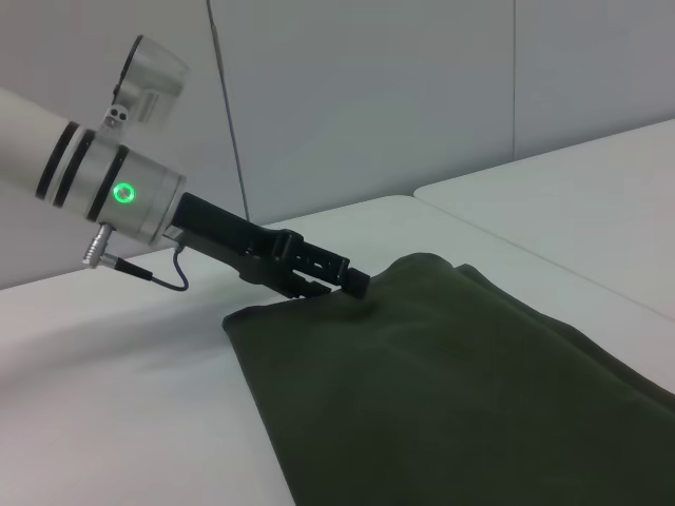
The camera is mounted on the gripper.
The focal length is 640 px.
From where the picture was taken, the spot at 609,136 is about 0.950m away.
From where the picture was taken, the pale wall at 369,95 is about 0.772m away.
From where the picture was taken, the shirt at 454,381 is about 0.429m away.
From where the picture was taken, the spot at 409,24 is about 0.763m away.
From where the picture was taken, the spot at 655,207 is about 0.681m away.
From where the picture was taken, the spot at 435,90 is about 0.808m away.
